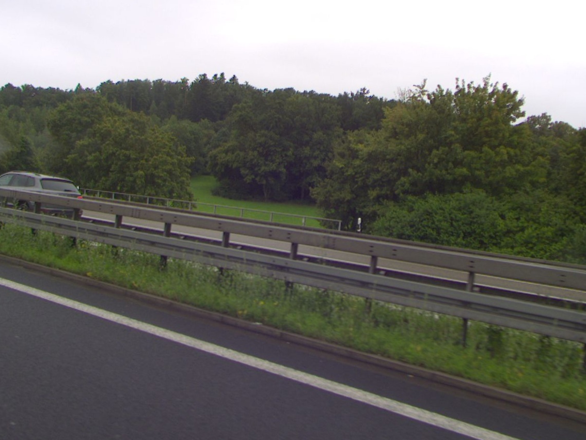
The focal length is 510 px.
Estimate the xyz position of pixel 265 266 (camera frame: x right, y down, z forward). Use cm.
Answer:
(-42, 67, 767)

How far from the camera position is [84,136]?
1717 inches

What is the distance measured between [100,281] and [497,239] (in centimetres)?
1863

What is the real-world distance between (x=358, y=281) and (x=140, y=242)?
4198mm

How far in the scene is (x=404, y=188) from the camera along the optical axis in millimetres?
26367

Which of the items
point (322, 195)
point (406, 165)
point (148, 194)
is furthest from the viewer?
point (148, 194)

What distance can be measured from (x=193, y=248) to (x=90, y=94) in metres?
41.4

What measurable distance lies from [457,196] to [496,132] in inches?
153

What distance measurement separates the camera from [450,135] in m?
25.2

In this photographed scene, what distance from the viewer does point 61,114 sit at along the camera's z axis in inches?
1810

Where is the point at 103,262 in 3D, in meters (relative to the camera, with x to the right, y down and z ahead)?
(-3.29, 0.72, 8.83)

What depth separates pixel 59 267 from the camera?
9.31 meters

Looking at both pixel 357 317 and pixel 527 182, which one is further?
pixel 527 182

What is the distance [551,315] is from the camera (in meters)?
5.63

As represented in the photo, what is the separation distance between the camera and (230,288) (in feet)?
25.2

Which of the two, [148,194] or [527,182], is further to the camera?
[148,194]

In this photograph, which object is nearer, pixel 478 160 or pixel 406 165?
pixel 478 160

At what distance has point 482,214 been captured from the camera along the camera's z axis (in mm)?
22798

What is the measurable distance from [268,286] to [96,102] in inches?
1658

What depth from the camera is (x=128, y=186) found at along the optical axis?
39.7 m

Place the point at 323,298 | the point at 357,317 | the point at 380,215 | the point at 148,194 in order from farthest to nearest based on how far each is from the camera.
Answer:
the point at 148,194, the point at 380,215, the point at 323,298, the point at 357,317

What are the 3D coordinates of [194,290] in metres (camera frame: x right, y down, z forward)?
(-1.49, 1.02, 7.70)

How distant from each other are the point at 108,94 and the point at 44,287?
1738 inches
